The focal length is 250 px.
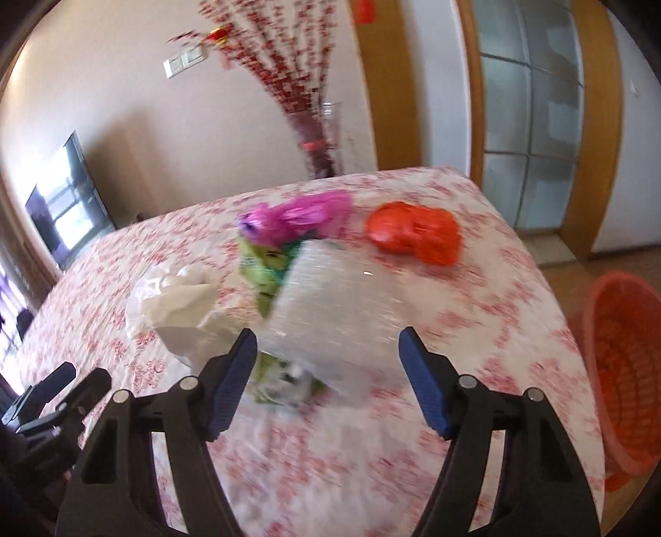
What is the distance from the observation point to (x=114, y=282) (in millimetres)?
364

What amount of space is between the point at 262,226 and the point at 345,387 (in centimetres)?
19.8

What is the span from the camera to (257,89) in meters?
0.680

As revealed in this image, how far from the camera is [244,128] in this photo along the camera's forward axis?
0.779 meters

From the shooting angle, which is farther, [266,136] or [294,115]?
[266,136]

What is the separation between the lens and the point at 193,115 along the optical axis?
730mm

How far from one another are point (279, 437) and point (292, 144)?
885 mm

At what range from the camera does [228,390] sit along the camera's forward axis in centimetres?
7.4

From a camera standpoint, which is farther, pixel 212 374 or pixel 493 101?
pixel 493 101

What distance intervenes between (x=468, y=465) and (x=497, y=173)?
1461 mm

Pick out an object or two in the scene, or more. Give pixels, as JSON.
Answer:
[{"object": "orange mesh basket", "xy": [624, 372]}]

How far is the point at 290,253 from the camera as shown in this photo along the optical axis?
270mm

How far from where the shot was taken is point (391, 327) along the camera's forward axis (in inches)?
6.61

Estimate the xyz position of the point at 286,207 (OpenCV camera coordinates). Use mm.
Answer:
(-49, -73, 290)

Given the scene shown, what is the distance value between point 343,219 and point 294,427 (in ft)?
0.895

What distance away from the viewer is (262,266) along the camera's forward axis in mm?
231

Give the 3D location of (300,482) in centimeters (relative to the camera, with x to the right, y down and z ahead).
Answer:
(-1.9, 14.3, 12.5)

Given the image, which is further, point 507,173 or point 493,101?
point 507,173
